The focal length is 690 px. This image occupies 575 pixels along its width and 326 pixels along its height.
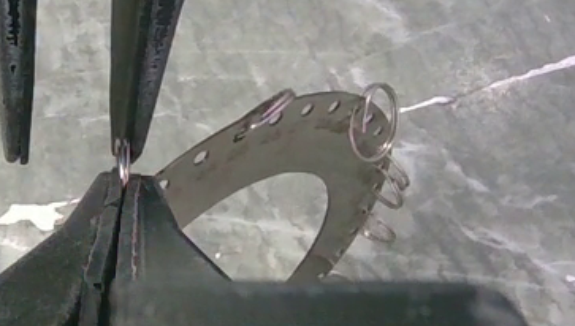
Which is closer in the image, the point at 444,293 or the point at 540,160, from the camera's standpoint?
the point at 444,293

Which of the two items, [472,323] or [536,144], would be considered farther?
[536,144]

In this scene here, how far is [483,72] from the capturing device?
0.313 meters

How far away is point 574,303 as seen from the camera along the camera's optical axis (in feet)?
0.881

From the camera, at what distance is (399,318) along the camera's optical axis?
3.5cm

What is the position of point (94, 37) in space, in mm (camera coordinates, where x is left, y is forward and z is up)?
(103, 353, 67)

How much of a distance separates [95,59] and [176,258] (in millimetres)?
275

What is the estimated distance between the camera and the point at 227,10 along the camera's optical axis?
34.8cm

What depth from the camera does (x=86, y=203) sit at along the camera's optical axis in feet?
0.388

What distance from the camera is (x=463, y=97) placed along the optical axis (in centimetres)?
30.9

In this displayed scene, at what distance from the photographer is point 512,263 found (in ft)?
0.908

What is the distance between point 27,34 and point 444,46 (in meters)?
0.227

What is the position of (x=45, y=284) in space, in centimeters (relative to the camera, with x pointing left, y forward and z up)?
(3.0, 8.3, -1.5)

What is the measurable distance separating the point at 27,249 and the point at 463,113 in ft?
0.657

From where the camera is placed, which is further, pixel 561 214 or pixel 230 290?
pixel 561 214

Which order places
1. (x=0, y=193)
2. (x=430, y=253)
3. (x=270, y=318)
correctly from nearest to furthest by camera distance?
1. (x=270, y=318)
2. (x=430, y=253)
3. (x=0, y=193)

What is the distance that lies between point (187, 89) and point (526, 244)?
0.520 ft

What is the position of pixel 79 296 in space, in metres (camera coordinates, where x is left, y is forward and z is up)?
(0.024, 0.077, -0.015)

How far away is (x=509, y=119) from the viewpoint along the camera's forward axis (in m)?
0.302

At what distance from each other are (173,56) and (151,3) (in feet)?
0.666

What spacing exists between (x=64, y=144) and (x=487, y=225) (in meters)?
0.191

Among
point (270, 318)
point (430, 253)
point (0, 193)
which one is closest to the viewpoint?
point (270, 318)

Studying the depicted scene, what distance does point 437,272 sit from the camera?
0.278 meters
